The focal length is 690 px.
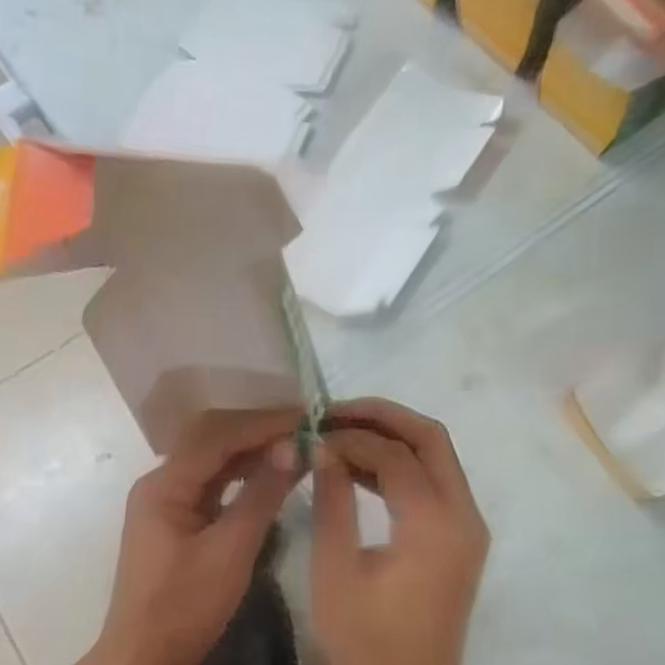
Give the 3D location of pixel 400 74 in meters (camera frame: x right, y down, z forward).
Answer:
(0.075, -0.286, 0.771)

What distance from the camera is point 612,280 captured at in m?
0.675

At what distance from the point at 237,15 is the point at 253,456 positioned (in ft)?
2.135

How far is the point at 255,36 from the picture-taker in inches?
31.56

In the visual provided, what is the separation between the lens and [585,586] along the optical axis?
1.922 ft

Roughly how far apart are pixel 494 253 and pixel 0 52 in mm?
626

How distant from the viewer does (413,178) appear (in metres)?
0.720

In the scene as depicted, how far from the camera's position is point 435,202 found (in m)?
0.706

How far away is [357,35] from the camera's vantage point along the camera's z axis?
79.1 centimetres

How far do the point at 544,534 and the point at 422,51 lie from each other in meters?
0.526

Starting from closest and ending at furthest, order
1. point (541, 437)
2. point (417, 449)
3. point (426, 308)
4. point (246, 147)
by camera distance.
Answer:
1. point (417, 449)
2. point (541, 437)
3. point (426, 308)
4. point (246, 147)

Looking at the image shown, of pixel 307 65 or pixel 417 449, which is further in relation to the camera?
pixel 307 65

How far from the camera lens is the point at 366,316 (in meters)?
0.675

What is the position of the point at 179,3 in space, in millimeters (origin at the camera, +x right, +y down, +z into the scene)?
(-182, -391, 825)

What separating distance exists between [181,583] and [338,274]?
42.9 cm

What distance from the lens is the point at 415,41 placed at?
0.780 meters

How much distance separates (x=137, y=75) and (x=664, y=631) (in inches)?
30.54

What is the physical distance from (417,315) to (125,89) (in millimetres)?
437

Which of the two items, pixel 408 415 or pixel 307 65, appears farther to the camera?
pixel 307 65

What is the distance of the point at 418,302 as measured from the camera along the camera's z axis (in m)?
0.672

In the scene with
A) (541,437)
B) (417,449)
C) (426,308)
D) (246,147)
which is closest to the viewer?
(417,449)

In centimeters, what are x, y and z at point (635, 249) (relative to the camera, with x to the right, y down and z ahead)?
(30.8, -8.4, 70.6)

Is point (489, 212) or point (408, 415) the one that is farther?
point (489, 212)
